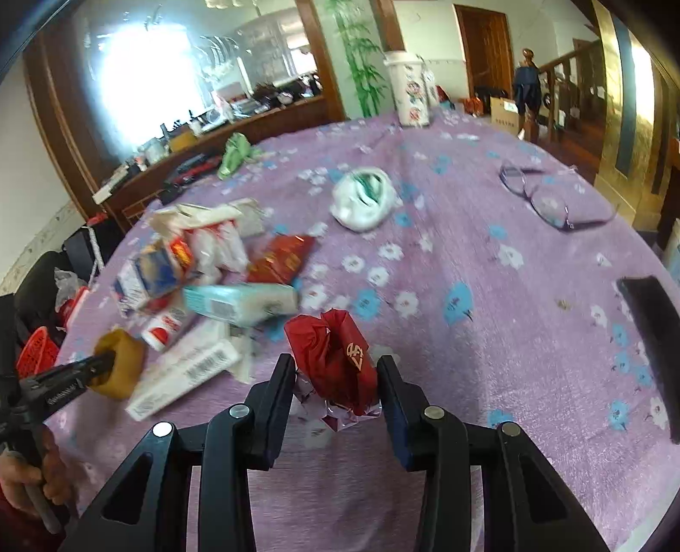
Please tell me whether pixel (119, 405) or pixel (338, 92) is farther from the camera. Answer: pixel (338, 92)
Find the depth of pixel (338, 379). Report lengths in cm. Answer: 10
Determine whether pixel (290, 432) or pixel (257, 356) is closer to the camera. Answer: pixel (290, 432)
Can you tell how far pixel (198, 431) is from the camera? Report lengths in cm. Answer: 7
